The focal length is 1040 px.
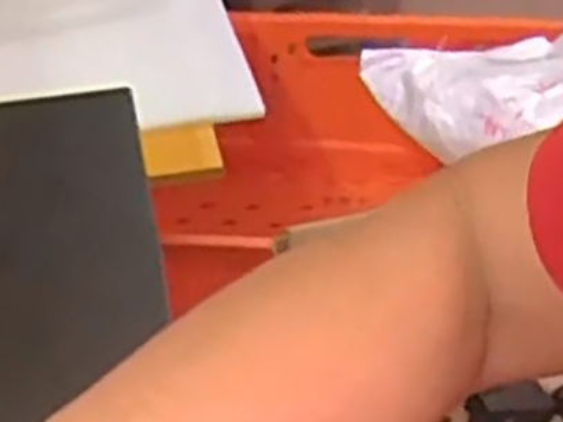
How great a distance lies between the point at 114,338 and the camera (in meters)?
0.463

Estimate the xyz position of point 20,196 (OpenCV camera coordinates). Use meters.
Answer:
(-0.119, -0.007, 0.466)

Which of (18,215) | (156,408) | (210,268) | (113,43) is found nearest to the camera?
(156,408)

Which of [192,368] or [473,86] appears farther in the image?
[473,86]

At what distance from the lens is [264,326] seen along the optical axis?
0.981 feet

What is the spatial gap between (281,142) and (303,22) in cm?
18.4

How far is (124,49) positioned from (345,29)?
0.441 m

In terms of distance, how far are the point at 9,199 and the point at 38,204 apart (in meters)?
0.014

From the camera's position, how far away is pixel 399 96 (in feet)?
3.371

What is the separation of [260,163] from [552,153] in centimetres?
116.9

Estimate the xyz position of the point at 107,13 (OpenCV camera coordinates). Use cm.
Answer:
(-16.3, -18.6, 96.3)

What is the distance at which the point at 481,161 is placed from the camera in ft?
1.091

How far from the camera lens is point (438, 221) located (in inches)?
12.91

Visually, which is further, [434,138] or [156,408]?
[434,138]

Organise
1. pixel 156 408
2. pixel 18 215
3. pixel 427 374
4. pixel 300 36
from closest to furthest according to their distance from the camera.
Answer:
pixel 156 408 → pixel 427 374 → pixel 18 215 → pixel 300 36

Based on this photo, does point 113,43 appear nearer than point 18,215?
No

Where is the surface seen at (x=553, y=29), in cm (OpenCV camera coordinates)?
(33.7, -22.6, 131.7)

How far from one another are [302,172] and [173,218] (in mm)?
193

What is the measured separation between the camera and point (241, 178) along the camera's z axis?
1.461m

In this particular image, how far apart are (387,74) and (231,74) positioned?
0.218 meters

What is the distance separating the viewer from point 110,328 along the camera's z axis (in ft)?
1.520

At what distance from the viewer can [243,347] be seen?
0.963 ft

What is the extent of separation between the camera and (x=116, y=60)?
94.5 centimetres
